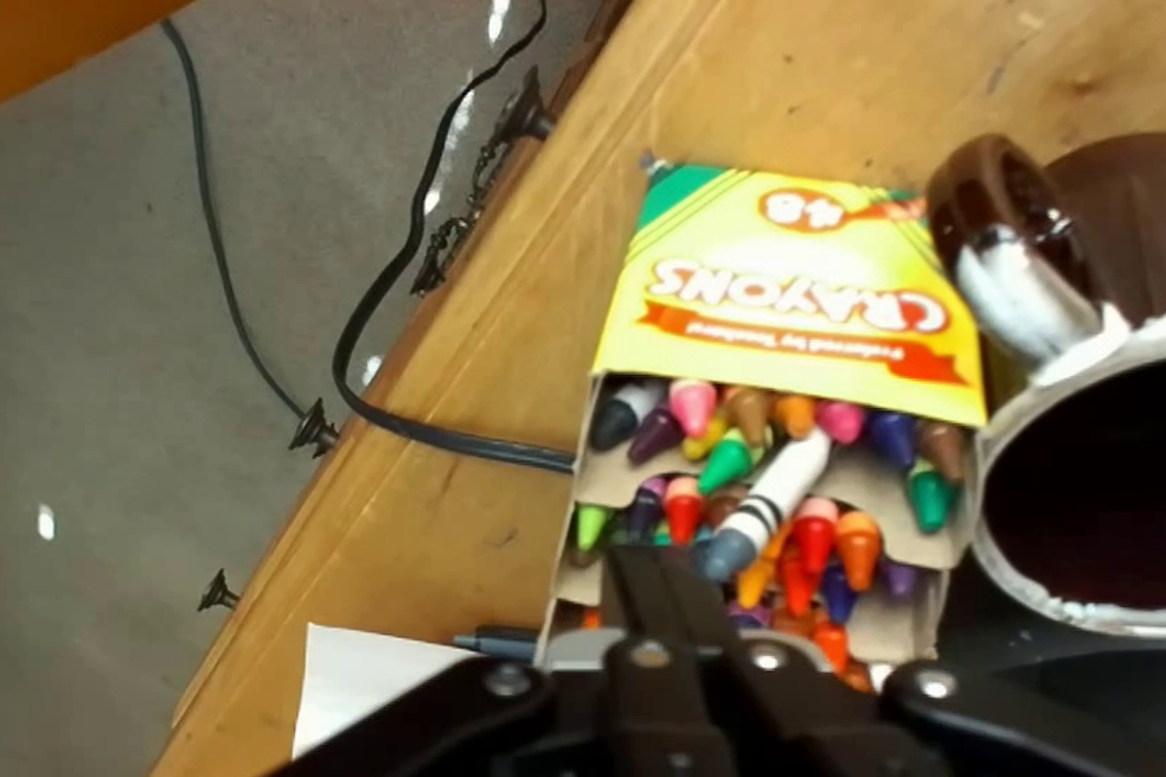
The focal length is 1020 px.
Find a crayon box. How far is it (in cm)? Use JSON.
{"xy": [782, 297], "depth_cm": 21.7}
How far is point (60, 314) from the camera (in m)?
1.491
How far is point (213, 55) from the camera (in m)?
1.131
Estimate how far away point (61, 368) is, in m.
1.574
